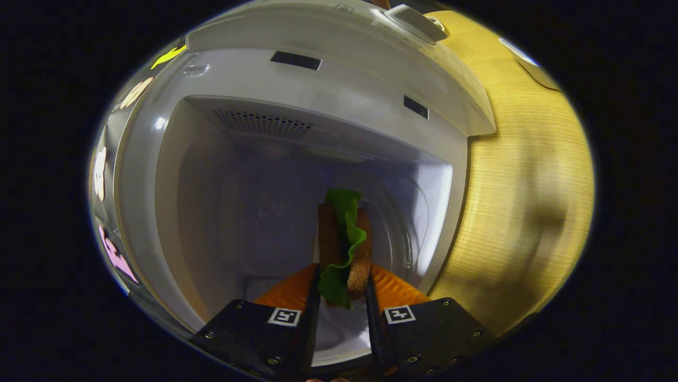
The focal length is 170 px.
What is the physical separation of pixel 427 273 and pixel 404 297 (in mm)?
85

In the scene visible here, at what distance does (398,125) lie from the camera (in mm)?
86

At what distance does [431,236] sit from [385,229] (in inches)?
2.25

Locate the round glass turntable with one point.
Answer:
(412,223)

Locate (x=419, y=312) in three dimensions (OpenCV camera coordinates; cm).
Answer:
(3.6, 6.0, 5.2)

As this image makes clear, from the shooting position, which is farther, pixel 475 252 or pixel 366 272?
pixel 475 252

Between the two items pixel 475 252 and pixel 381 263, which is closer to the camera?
pixel 475 252

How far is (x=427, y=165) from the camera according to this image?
0.446 feet

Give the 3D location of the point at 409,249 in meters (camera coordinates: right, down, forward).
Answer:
(0.070, 0.063, 0.152)

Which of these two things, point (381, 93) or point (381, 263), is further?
point (381, 263)

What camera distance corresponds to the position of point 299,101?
2.44 inches

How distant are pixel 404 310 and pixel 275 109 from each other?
11.9 cm

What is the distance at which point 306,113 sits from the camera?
2.66 inches

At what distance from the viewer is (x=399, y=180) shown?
0.549 ft

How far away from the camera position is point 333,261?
0.346 ft

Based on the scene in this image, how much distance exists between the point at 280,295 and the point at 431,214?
0.14 m

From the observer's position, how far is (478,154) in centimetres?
13.0

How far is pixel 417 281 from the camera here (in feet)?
0.45
